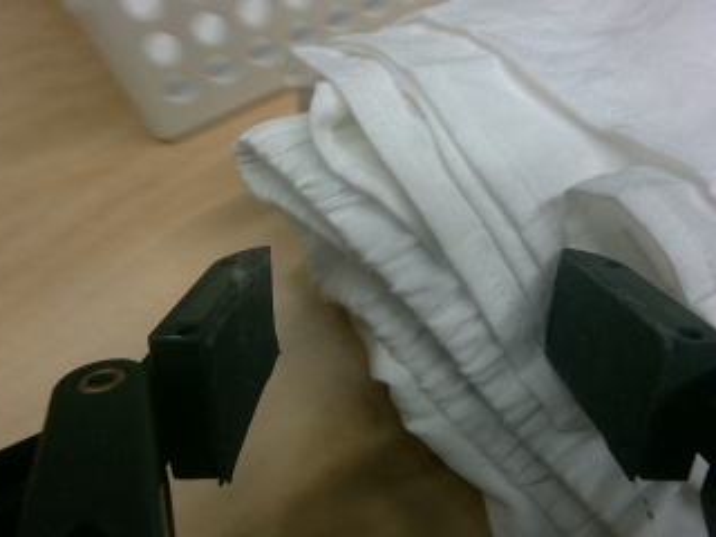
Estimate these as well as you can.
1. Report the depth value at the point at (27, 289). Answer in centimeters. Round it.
15 cm.
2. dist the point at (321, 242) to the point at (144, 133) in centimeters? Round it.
10 cm.
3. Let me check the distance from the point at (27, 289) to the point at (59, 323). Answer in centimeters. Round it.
2 cm.
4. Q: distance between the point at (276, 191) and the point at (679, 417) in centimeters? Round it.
10 cm.
